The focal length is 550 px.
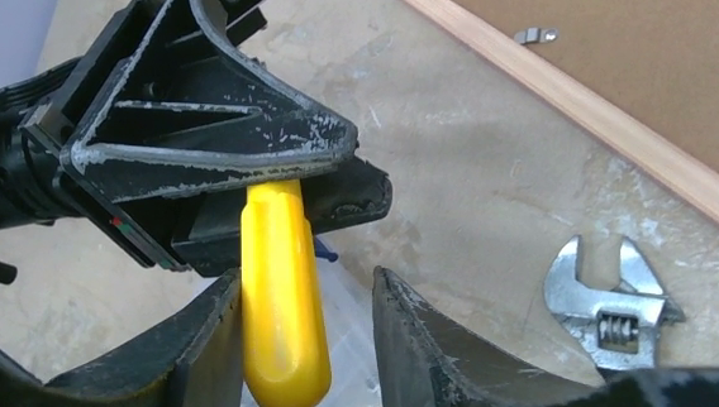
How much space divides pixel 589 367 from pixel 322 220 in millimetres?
167

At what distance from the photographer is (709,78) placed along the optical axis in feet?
0.819

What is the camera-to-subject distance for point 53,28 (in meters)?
0.709

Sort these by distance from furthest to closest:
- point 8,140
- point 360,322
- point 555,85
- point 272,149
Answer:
1. point 360,322
2. point 555,85
3. point 8,140
4. point 272,149

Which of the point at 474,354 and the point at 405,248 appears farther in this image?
the point at 405,248

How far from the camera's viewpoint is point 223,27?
8.01 inches

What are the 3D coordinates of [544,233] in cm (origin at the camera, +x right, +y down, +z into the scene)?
(9.2, 1.5, 28.2)

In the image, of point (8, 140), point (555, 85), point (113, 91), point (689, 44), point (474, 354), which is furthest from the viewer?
point (555, 85)

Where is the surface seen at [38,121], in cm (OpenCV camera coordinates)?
(-9.5, -2.4, 15.5)

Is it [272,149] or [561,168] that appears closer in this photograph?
[272,149]

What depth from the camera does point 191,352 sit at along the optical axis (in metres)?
0.085

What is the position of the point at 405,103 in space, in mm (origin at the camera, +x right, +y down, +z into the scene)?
(28, -63, 347)

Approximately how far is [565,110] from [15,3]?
72.7 centimetres

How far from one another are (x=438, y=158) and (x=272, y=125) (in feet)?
0.606

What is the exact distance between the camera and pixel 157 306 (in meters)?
0.444

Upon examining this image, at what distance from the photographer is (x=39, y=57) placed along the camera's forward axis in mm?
717

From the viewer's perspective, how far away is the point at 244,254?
13.5 cm

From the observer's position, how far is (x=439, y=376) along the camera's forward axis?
0.077m

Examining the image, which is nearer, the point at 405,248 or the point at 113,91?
the point at 113,91

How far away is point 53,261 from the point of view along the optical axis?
0.561m

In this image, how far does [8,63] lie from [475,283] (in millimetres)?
697

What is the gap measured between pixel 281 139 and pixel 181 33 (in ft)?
0.246
